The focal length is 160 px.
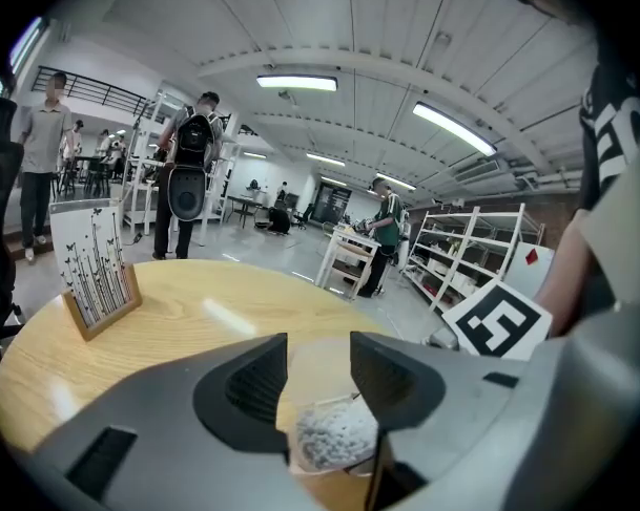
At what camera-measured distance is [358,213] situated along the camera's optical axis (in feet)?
15.78

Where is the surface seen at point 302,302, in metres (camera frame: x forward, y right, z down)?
(0.324, -0.037, 0.100)

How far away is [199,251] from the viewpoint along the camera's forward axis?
1.78 m

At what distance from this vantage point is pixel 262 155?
422.8 cm

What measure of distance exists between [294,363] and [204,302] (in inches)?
6.76

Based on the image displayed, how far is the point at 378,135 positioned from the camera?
2785 mm

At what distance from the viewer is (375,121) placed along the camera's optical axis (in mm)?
2342

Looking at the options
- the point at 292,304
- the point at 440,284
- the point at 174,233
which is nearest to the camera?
the point at 292,304

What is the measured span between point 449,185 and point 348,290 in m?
4.16

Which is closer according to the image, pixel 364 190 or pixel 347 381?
pixel 347 381

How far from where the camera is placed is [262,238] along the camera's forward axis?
319.6 cm

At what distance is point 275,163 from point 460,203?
15.925ft

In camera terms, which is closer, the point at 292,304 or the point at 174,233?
the point at 292,304

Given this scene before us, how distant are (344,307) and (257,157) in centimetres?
534.4

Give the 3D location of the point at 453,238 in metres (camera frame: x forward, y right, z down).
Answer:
(2.674, 2.712, -0.345)

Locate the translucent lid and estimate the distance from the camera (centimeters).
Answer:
(320, 382), 16.9 centimeters

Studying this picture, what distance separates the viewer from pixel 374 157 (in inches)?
152.29

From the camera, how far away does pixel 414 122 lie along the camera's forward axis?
6.355 feet
